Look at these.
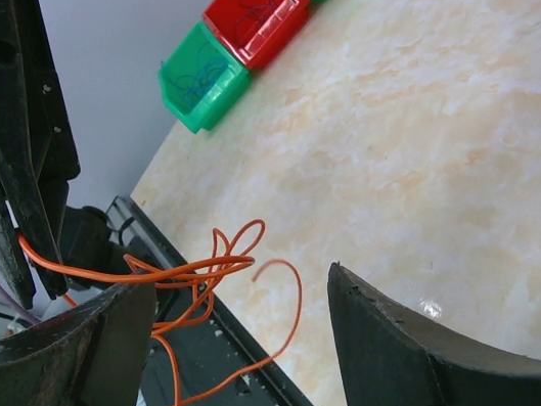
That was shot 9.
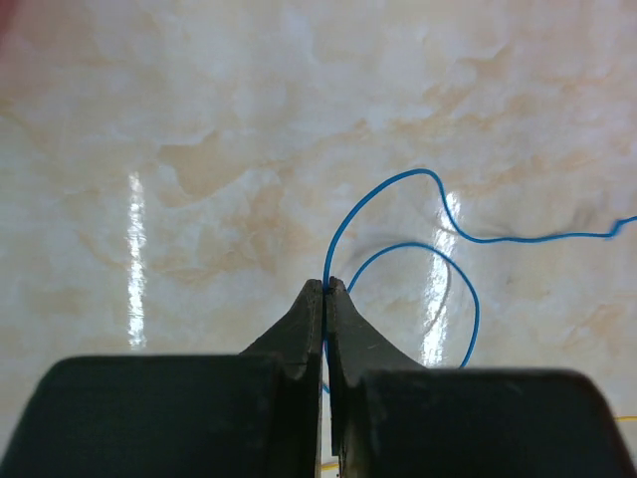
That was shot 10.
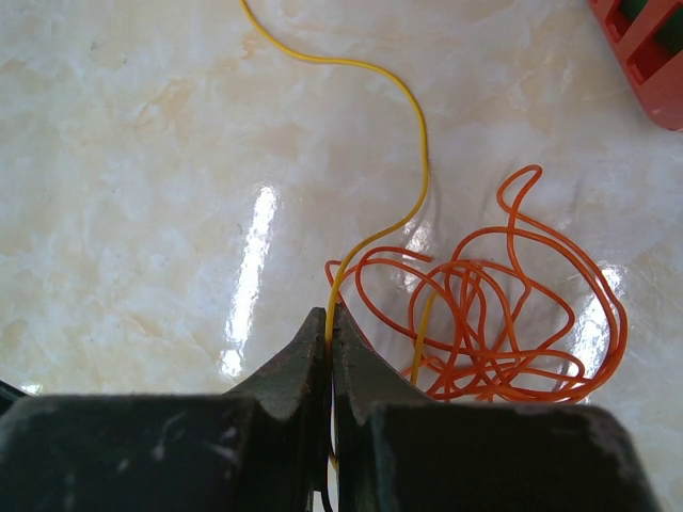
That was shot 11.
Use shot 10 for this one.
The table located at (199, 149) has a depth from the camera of 18.6 cm.
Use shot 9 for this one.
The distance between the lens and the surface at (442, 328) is 9.1 cm.
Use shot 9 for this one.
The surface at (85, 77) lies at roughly 70.8 cm from the camera.
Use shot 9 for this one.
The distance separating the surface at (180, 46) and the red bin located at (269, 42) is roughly 19.8 cm.
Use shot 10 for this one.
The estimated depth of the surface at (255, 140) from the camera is 18.7 cm.
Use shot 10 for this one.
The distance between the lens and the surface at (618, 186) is 20.3 cm.
